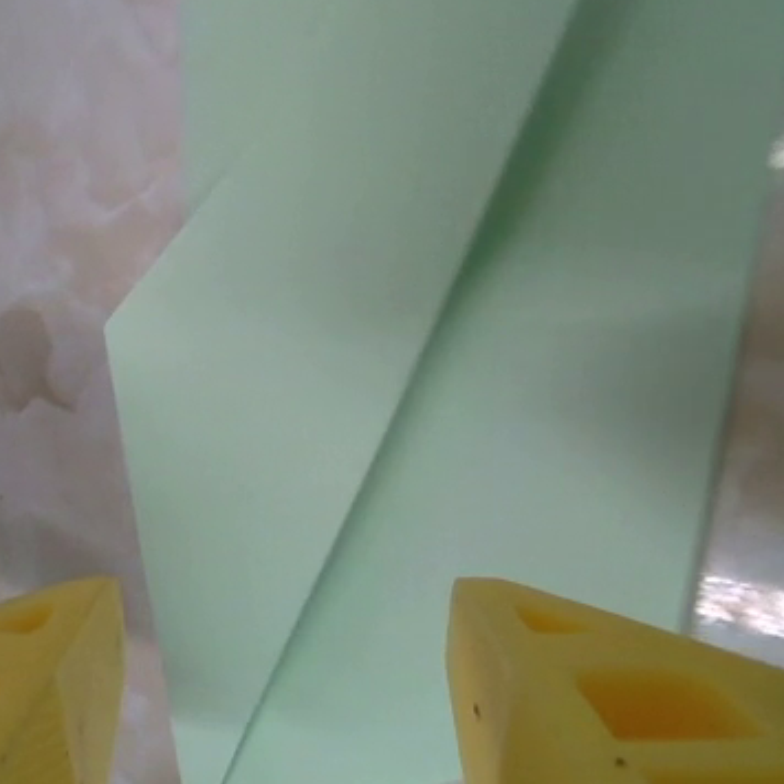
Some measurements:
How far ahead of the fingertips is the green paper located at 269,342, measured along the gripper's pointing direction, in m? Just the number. 0.061
